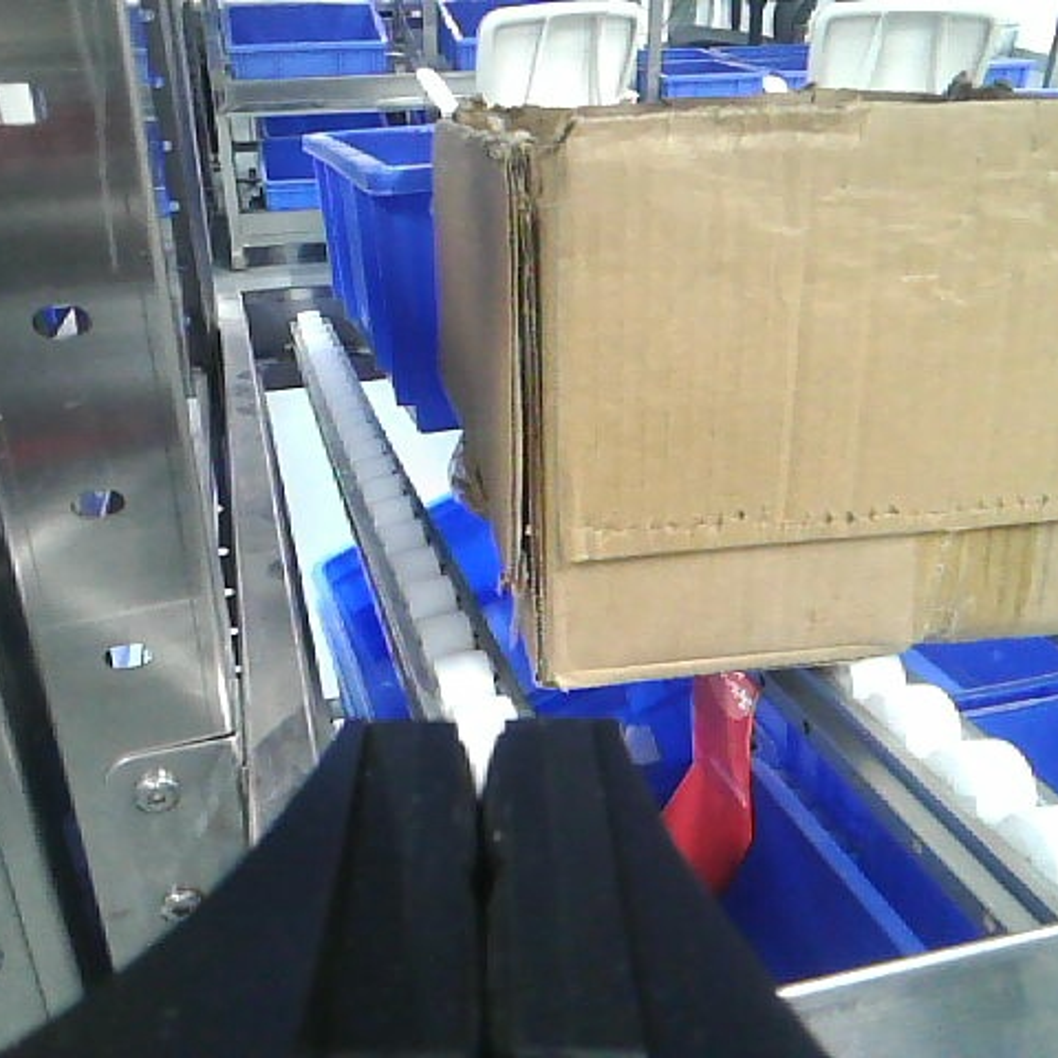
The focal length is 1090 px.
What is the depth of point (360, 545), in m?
0.56
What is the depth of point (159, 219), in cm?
24.7
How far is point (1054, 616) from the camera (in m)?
0.40
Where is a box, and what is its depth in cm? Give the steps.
Pixel: (838, 378)
Edges: (809, 96), (822, 660)
Size in the image = √((822 − 809)² + (660 − 96)²) = 564 px
Physical size ≈ 19.3 cm
Distance from the camera = focal length × physical size / size in the image = 1090 × 19.3 / 564 = 37.3 cm
